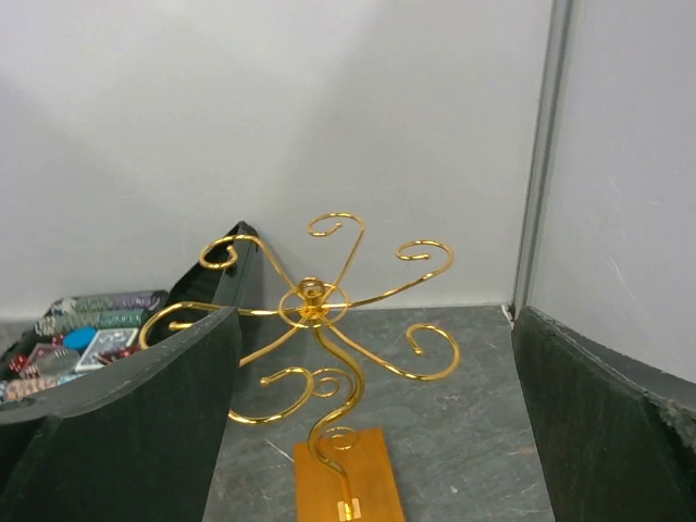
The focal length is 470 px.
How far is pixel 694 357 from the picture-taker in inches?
15.37

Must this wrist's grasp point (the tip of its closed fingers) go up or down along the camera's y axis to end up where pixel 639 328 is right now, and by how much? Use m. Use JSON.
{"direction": "down", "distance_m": 0.056}

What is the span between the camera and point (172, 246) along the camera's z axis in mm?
888

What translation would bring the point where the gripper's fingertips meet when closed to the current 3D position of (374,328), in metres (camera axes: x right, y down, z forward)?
(0.040, 0.106, 0.699)

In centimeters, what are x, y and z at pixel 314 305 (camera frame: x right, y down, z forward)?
(-2.6, 3.5, 37.9)

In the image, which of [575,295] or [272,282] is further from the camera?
[272,282]

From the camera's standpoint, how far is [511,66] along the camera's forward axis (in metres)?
0.690

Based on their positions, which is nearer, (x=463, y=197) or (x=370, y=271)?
(x=463, y=197)

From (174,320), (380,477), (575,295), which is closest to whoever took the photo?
(380,477)

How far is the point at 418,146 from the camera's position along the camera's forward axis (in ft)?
2.503

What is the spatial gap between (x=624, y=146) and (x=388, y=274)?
477 mm

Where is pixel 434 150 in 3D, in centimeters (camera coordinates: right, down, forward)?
(14.3, -18.1, 76.4)

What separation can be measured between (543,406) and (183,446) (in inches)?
3.47

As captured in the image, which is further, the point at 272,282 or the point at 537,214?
the point at 272,282

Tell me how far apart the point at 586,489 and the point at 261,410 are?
2.171ft

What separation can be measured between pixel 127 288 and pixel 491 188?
0.709 meters

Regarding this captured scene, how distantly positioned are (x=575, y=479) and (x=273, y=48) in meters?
0.723

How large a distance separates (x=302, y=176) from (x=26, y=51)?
442 mm

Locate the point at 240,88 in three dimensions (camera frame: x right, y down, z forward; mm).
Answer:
(-164, -266, 738)

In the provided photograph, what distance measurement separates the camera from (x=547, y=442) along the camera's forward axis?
0.115 metres

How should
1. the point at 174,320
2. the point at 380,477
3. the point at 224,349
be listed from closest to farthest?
the point at 224,349
the point at 380,477
the point at 174,320

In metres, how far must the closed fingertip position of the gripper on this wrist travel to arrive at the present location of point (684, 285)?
0.389

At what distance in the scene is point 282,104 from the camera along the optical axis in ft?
2.447

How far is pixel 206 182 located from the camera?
81.9cm

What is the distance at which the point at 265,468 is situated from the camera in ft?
2.038

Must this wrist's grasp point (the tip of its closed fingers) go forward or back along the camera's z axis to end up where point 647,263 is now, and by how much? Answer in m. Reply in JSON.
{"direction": "forward", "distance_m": 0.314}

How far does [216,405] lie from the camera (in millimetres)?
129
